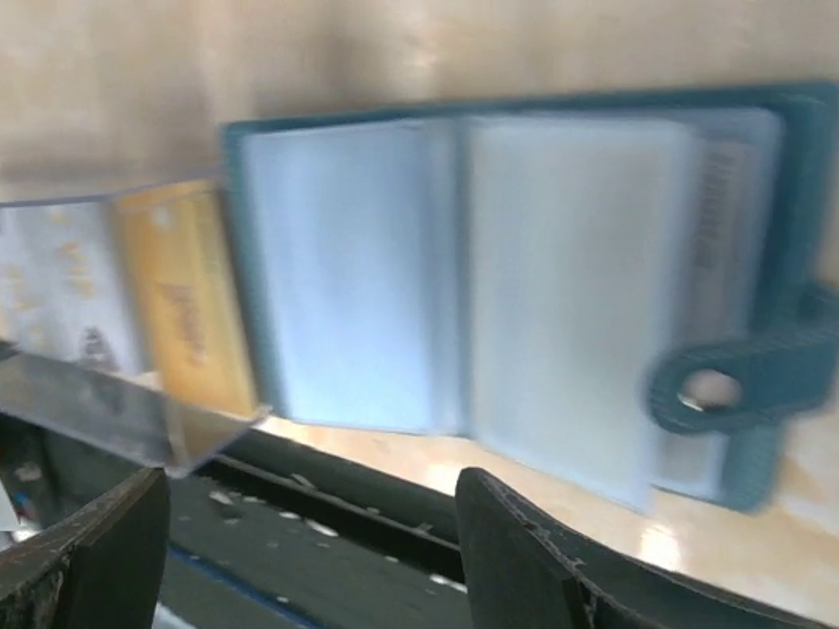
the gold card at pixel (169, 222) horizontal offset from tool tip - Left by 0.052m.
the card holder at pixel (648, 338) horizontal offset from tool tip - Right by 0.079m.
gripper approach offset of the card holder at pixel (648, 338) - 0.031m.
